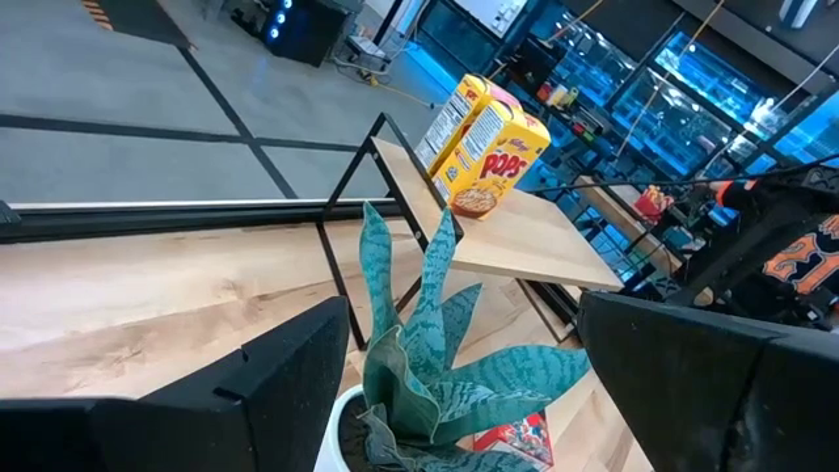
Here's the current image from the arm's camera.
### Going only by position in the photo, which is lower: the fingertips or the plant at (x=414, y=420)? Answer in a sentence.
The plant at (x=414, y=420) is lower in the photo.

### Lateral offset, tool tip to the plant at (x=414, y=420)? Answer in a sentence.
The side offset from the fingertips to the plant at (x=414, y=420) works out to 16 millimetres left.

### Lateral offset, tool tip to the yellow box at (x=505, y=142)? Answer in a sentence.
The side offset from the fingertips to the yellow box at (x=505, y=142) works out to 72 millimetres right.

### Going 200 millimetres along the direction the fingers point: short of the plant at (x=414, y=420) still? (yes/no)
No

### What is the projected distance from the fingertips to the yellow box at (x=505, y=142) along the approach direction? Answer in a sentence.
Moving straight along its axis, the tool tip reaches the level of the yellow box at (x=505, y=142) after 348 millimetres.

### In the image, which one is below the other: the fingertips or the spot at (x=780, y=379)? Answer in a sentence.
In the image, the spot at (x=780, y=379) is below the fingertips.

